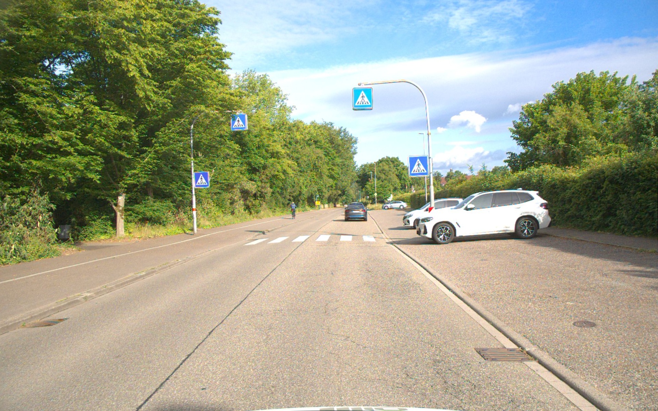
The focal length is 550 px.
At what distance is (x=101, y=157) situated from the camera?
21.4m

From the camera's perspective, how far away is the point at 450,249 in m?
17.5

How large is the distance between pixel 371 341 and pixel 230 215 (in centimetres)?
3700

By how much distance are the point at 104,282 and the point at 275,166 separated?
2045 inches

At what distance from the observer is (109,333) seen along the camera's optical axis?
745 centimetres

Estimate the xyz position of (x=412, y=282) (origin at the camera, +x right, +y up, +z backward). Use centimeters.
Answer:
(156, -155, -1112)

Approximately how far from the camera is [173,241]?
86.1 feet

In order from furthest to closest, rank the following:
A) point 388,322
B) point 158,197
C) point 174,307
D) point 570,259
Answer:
point 158,197 → point 570,259 → point 174,307 → point 388,322

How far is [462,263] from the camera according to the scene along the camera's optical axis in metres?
13.5

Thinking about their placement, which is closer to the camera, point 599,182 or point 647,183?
point 647,183

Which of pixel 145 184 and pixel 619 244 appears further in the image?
pixel 145 184

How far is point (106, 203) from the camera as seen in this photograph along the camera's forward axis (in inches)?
1163

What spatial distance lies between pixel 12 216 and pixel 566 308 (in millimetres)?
17640

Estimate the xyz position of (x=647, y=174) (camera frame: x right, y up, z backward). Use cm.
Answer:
(893, 75, -1578)

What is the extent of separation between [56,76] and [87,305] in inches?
427

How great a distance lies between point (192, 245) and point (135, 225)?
14.3ft

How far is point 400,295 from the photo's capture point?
9.68 metres

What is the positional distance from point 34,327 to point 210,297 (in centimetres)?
279

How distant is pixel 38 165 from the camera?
19.3 m

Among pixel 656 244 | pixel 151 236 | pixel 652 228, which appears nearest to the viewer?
pixel 656 244

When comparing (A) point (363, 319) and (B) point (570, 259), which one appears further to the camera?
(B) point (570, 259)

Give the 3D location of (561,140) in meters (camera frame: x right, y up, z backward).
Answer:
(12.42, 3.24, -30.33)

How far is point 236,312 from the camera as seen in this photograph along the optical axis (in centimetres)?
826
